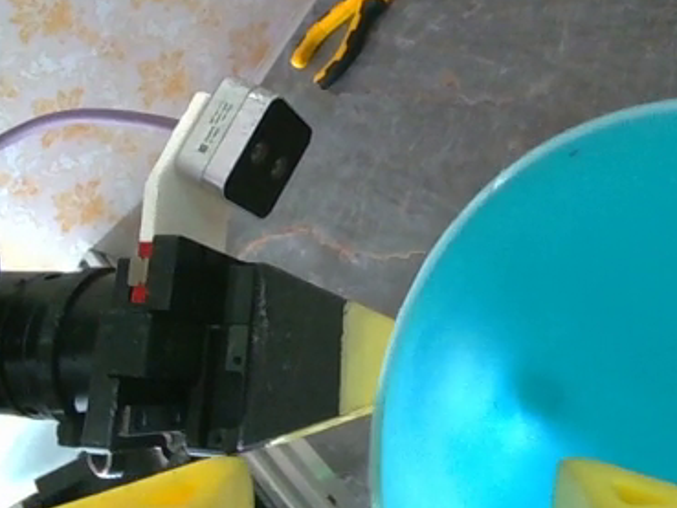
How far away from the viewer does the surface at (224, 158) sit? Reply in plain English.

In this image, the depth of the surface at (224, 158) is roughly 25.4 cm.

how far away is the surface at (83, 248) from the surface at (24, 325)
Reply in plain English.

A string stretched from the surface at (24, 325) to the surface at (83, 248) would measure 47.6 cm.

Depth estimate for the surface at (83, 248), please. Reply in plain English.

The surface at (83, 248) is at a depth of 71.9 cm.

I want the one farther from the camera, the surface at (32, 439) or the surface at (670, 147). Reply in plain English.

Of the pair the surface at (32, 439) and the surface at (670, 147), the one farther out is the surface at (32, 439).

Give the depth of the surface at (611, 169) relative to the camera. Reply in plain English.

The surface at (611, 169) lies at roughly 9.7 cm from the camera.

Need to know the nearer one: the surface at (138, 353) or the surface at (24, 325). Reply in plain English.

Out of the surface at (138, 353) and the surface at (24, 325), closest to the camera is the surface at (138, 353).

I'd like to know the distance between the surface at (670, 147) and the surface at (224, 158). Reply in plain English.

From the surface at (670, 147) to the surface at (224, 158) it is 18.2 cm.

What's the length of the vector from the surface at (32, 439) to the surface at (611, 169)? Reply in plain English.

Measured in 3D, the distance from the surface at (32, 439) to the surface at (611, 169) is 70.7 cm.

